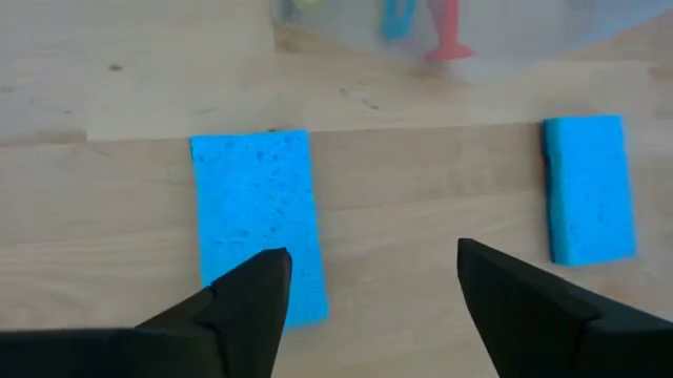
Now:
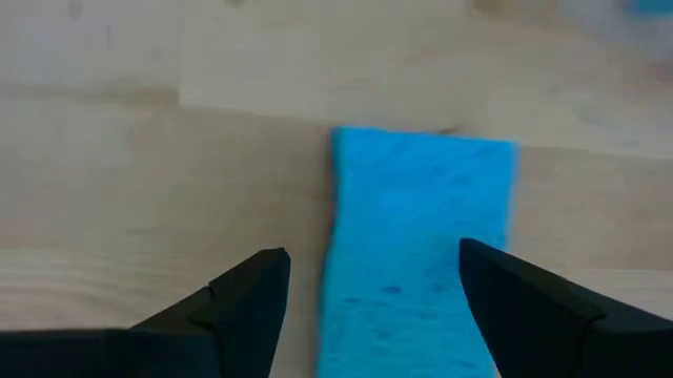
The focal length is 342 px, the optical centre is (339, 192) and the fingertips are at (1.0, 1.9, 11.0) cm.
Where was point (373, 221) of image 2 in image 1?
[222, 192]
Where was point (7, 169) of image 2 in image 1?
out of view
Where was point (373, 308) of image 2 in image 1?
[232, 245]
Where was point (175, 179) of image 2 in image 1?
[93, 188]
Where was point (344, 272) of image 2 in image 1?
[208, 227]
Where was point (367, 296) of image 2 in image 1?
[226, 239]
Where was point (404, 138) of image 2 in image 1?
[233, 138]
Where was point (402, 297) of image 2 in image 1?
[250, 237]
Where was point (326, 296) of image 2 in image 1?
[200, 243]
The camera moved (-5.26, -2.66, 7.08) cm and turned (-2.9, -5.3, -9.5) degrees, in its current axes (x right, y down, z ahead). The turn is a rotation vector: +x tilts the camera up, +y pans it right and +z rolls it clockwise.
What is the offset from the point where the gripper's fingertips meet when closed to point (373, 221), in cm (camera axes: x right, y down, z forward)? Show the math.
Match in image 1: (222, 192)
Lens distortion: small
Without the rotation = (222, 192) rotated by (2.9, 5.3, 9.5) degrees = (259, 159)
Parallax in x = 259 - 373 = -114 px
Pixels from centre = 259 - 339 = -80 px
Depth = (focal length × move right - pixels from centre × move ahead) / parallax = (342 × (-5.26) - (-80) × 7.08) / (-114) = (-1798.92 - (-566.4)) / (-114) = -1232.52 / (-114) = 10.8 cm
Right of the camera = (x - centre x) × depth / focal length = (373 - 339) × 10.8 / 342 = 1.1 cm
Down from the camera = (y - centre y) × depth / focal length = (221 - 192) × 10.8 / 342 = 0.9 cm
From the fingertips = (right, down, depth) - fingertips = (1.1, 0.9, 10.8) - (1.0, 1.9, 11.0) = (0.1, -1.0, -0.2) cm
Would closing now pinch that exact spot? yes
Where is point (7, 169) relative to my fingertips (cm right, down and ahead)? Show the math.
Match in image 1: out of view, so can't triangulate
Estimated depth ≈ 10.4 cm
Right of the camera = (x - centre x) × depth / focal length = (7 - 339) × 10.4 / 342 = -10.1 cm
Down from the camera = (y - centre y) × depth / focal length = (169 - 192) × 10.4 / 342 = -0.7 cm
From the fingertips = (right, down, depth) - fingertips = (-10.1, -0.7, 10.4) - (1.0, 1.9, 11.0) = (-11.1, -2.6, -0.6) cm
Would closing now pinch that exact spot? no
